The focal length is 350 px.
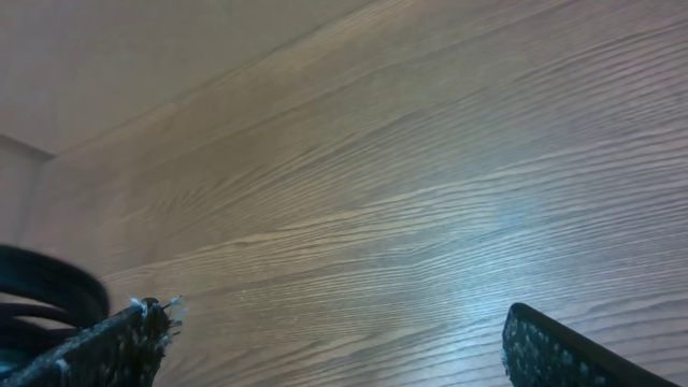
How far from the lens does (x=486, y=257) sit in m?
0.393

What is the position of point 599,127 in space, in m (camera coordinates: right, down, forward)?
(0.292, -0.073, 0.390)

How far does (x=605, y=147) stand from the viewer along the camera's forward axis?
1.245ft

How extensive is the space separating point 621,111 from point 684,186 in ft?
0.326

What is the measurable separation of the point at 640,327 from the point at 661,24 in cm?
34.3

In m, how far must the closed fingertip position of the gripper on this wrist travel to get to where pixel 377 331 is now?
0.348

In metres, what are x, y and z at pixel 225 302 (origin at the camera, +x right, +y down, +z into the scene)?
(-0.175, 0.167, 0.524)

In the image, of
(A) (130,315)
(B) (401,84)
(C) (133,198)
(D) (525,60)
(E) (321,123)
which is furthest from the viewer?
(C) (133,198)

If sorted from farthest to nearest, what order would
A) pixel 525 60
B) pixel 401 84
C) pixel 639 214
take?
pixel 401 84 → pixel 525 60 → pixel 639 214

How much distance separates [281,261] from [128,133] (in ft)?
1.876

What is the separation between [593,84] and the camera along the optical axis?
409 millimetres

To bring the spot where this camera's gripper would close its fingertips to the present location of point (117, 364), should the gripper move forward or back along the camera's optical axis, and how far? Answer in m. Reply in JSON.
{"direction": "back", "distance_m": 0.023}

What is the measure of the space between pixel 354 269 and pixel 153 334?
38.2cm

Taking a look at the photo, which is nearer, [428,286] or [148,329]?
[148,329]

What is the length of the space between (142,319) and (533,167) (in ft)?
1.400

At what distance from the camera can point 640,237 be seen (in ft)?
1.113

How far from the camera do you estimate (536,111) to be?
0.426 m

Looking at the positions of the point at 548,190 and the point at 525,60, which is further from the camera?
the point at 525,60

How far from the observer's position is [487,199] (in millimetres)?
414

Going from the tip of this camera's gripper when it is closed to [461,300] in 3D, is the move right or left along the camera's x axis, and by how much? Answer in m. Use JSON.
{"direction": "right", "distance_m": 0.135}

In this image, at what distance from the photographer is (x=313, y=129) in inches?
22.55

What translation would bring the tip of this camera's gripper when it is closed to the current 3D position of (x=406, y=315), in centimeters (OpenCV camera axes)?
(7.7, 11.0, 31.2)

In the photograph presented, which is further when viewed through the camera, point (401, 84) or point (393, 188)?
point (401, 84)

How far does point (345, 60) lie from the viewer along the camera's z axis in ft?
1.961

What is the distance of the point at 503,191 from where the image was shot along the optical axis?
409 millimetres

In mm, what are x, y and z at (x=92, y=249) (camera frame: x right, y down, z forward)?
(-513, 120, 715)

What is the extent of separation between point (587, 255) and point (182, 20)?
708 mm
